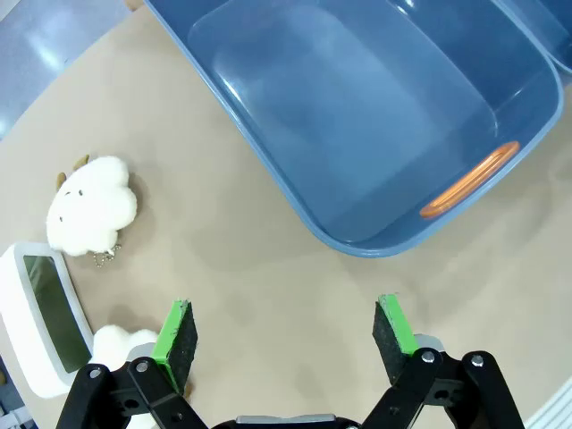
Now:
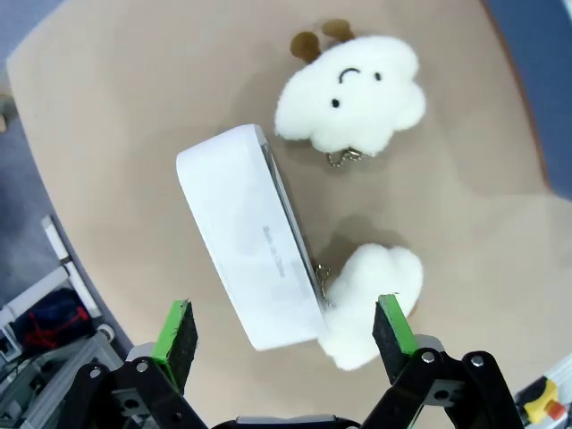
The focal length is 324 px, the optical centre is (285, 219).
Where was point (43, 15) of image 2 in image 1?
out of view
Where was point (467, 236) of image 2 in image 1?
[227, 316]
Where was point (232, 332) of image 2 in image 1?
hidden
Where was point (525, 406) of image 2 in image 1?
out of view
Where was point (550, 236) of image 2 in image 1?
[365, 300]
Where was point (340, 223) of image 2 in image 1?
[111, 312]
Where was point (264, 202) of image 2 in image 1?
[16, 285]
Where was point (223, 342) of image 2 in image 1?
hidden
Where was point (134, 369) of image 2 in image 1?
on the gripper
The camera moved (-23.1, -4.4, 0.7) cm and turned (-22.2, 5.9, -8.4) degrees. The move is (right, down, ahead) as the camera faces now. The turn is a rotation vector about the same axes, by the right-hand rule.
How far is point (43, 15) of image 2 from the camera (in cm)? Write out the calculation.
In image 1: out of view, so can't triangulate
Depth by eye ≈ 19.2 cm
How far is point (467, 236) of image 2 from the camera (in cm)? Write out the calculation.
In image 1: (227, 316)
Lens distortion: too large to triangulate
Depth by eye ≈ 24.5 cm
